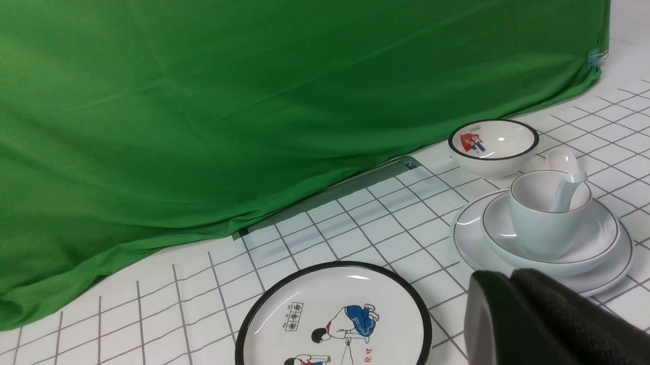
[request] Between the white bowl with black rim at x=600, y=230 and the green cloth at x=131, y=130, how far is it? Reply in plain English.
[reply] Measured in 3D, the distance from the green cloth at x=131, y=130 to the white bowl with black rim at x=600, y=230 is 523 mm.
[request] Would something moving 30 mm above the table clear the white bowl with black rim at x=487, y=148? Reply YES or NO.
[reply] NO.
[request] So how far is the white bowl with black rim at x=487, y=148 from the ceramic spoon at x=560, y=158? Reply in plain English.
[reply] The ceramic spoon at x=560, y=158 lies at a distance from the white bowl with black rim at x=487, y=148 of about 94 mm.
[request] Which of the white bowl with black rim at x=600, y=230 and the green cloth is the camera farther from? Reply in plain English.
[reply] Comparing how far the white bowl with black rim at x=600, y=230 and the green cloth are from the camera, the farther is the green cloth.
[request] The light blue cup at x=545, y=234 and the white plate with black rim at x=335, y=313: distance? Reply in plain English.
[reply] The distance separating the light blue cup at x=545, y=234 and the white plate with black rim at x=335, y=313 is roughly 219 mm.
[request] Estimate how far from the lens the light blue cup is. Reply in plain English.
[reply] The picture puts the light blue cup at a depth of 439 mm.
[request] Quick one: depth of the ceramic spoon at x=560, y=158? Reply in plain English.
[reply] Measured from the camera, the ceramic spoon at x=560, y=158 is 596 mm away.
